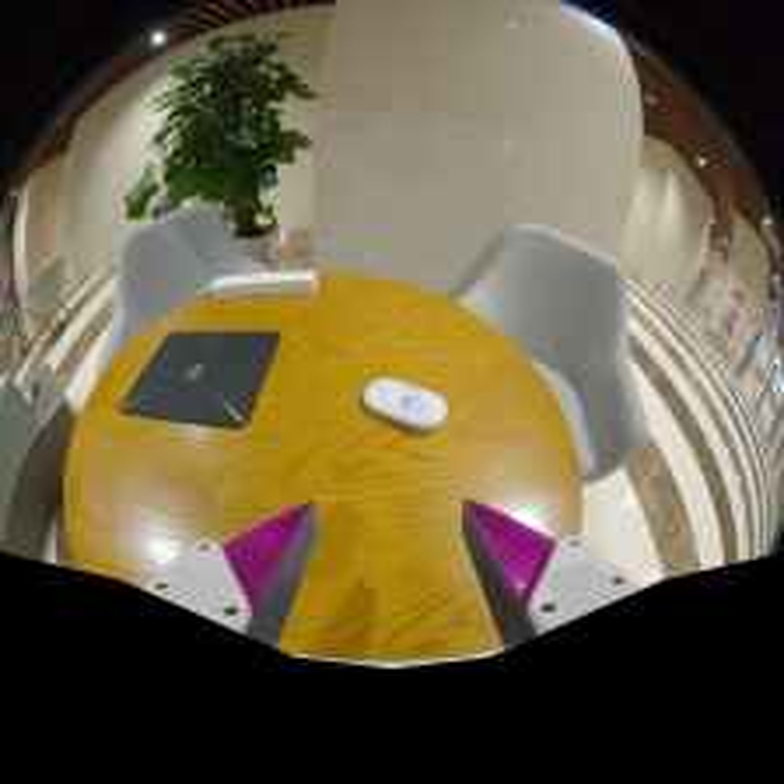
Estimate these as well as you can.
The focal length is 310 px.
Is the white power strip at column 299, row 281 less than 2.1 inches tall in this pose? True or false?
True
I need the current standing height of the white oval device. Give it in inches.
~1.1 inches
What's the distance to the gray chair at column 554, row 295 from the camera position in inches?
~36.9 inches
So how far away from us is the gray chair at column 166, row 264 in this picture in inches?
~33.4 inches
